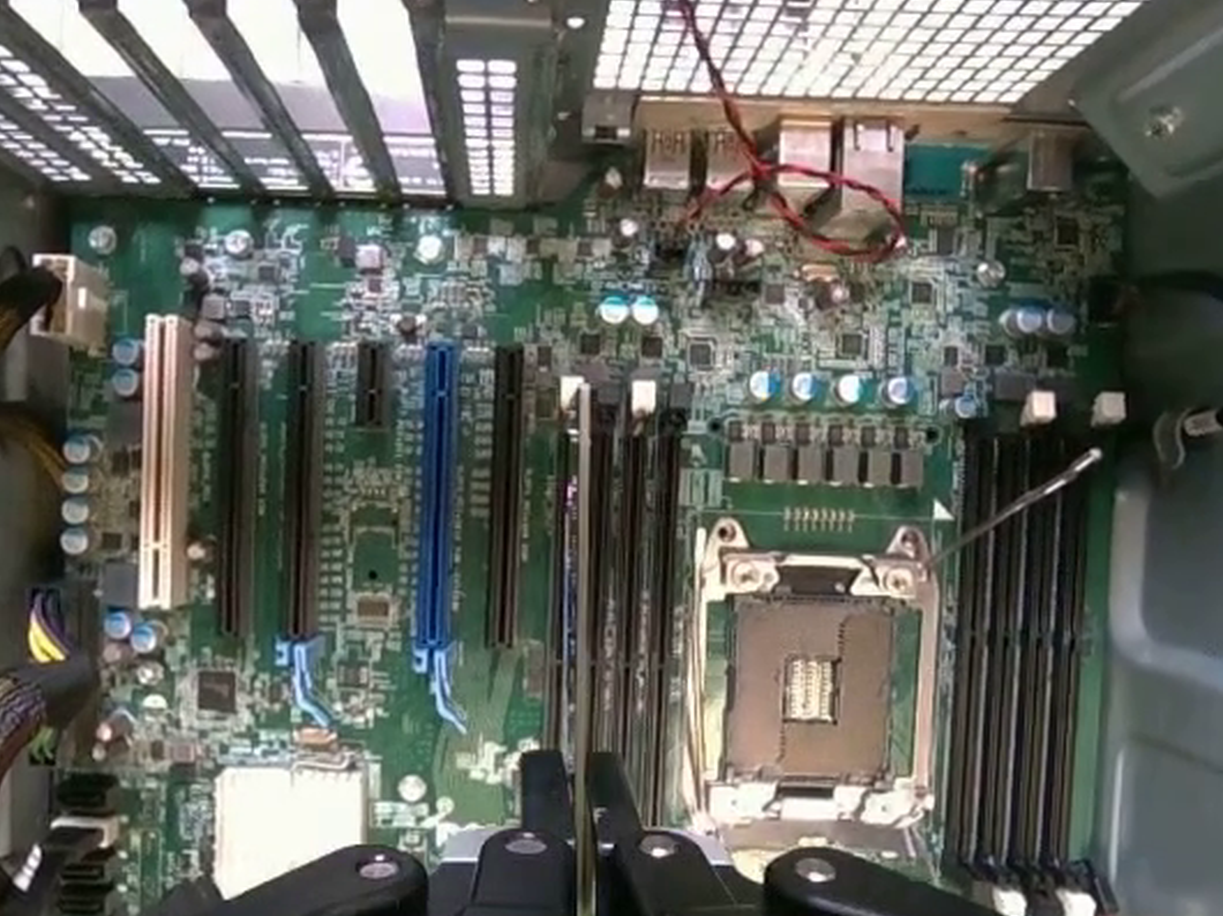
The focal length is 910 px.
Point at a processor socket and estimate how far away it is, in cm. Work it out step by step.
Pixel: (808, 688)
Opposite edges: (728, 684), (936, 692)
Size in pixels = sqrt((936 - 728)^2 + (692 - 684)^2) = 208 px
Physical size ≈ 6.4 cm
Distance = focal length * physical size / size in pixels = 910 * 6.4 / 208 = 28.0 cm
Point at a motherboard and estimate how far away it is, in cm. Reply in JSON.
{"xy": [363, 536], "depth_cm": 27.9}
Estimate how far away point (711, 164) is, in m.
0.259
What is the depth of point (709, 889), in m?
0.101
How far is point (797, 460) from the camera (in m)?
0.272
